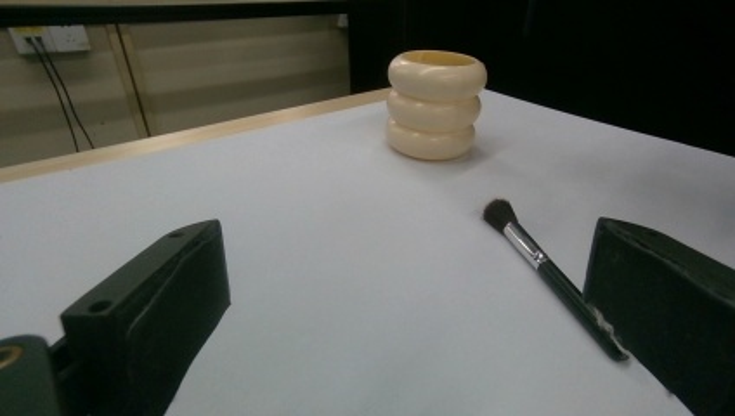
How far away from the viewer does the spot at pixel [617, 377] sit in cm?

~20.0 cm

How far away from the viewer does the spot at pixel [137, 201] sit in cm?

~32.2 cm

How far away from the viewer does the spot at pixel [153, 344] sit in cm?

~6.2 cm

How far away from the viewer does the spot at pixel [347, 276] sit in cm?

~25.5 cm

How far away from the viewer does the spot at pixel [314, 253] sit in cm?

~27.4 cm

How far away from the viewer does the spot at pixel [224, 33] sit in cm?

~144.4 cm

